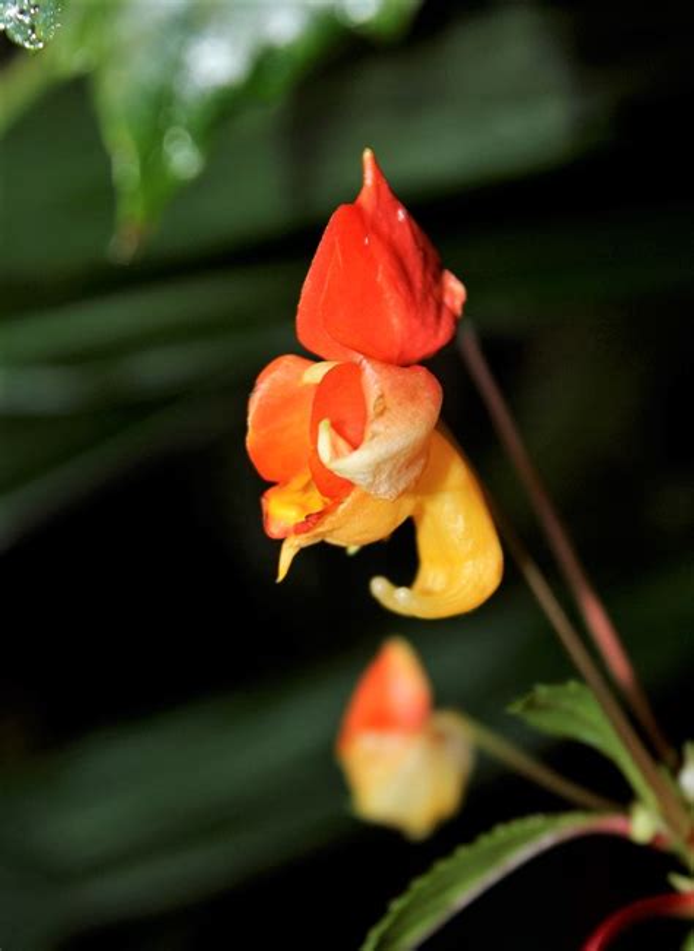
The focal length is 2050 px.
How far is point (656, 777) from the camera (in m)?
0.15
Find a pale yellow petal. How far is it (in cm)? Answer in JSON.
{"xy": [447, 542], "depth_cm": 13.2}
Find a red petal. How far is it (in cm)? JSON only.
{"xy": [377, 284], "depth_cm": 12.4}
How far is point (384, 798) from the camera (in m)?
0.19
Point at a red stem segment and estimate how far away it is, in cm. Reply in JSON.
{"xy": [564, 546], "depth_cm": 15.2}
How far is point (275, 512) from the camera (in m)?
0.13
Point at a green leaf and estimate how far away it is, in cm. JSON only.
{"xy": [580, 726], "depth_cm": 14.8}
